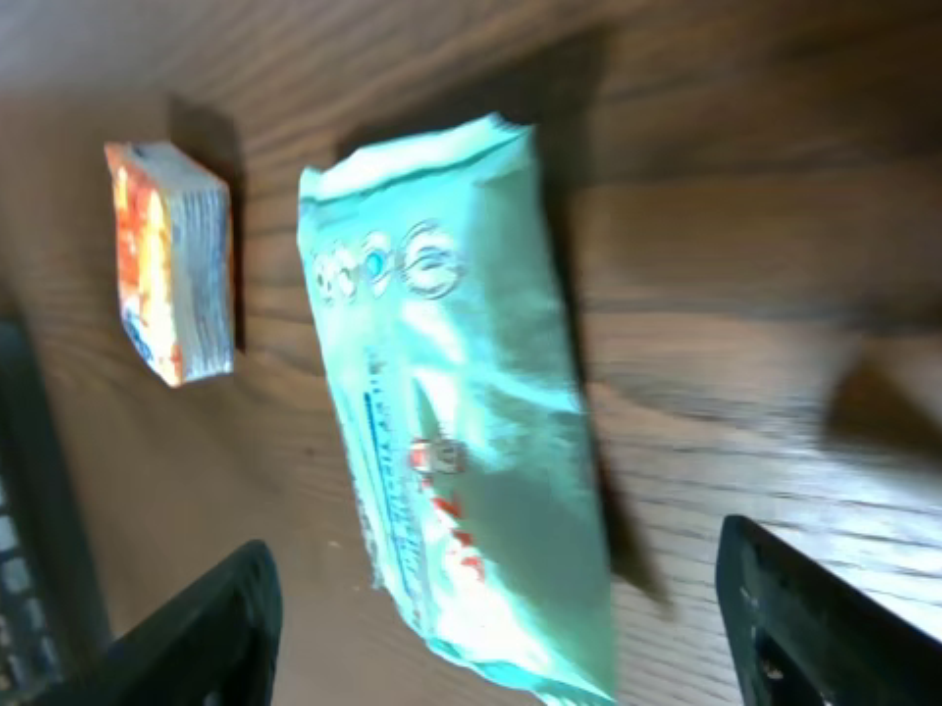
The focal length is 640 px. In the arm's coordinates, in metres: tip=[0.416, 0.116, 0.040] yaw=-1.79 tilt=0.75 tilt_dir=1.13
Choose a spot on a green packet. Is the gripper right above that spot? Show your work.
Green packet: at (420, 228)
Going straight down, the gripper lands at: (648, 470)
Gap right in the image ≈ -0.040 m
Gap up in the image ≈ 0.048 m
Image right, in the arm's axes = (cos(yaw), sin(yaw)) = (cos(-1.79), sin(-1.79)) = (-0.217, -0.976)
Image up, in the arm's axes = (-sin(yaw), cos(yaw)) = (0.976, -0.217)
Move = gap right · image right + gap up · image up = -0.040 · (-0.217, -0.976) + 0.048 · (0.976, -0.217) = (0.056, 0.029) m
Target = tip + move = (0.416, 0.116) + (0.056, 0.029) = (0.472, 0.145) m
Distance to move = √(0.056² + 0.029²) = 0.063 m
Lined up (within 0.02 m)? 0.063 ≥ 0.02, so no
